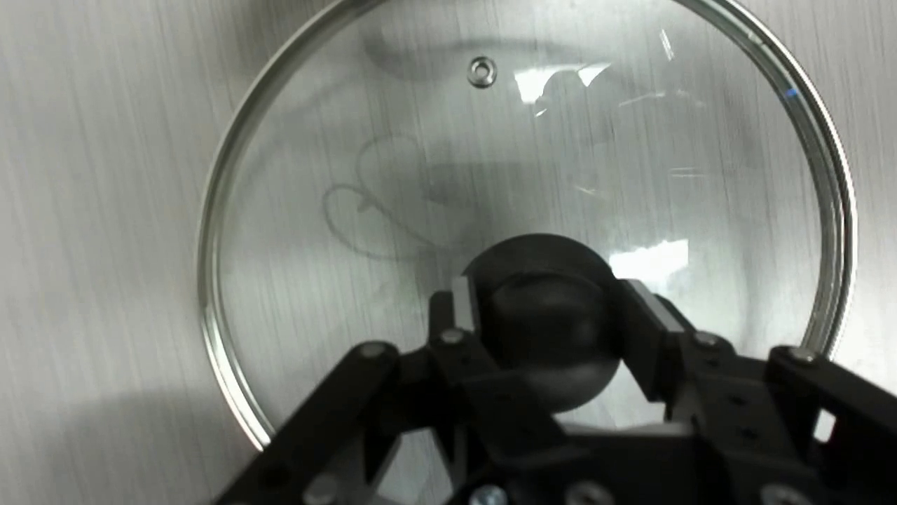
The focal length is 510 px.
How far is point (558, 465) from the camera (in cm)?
7.9
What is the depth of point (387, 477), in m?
0.233
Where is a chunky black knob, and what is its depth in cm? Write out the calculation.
Position in the image: (543, 279)
Edge pixels: (529, 235), (575, 407)
Size in the image = √((575 - 529)² + (407 - 235)²) = 178 px
Physical size ≈ 5.6 cm
Depth = focal length × physical size / size in the image = 510 × 5.6 / 178 = 16.0 cm
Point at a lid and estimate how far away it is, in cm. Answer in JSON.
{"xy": [453, 125], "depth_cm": 21.8}
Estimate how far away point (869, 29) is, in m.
0.209
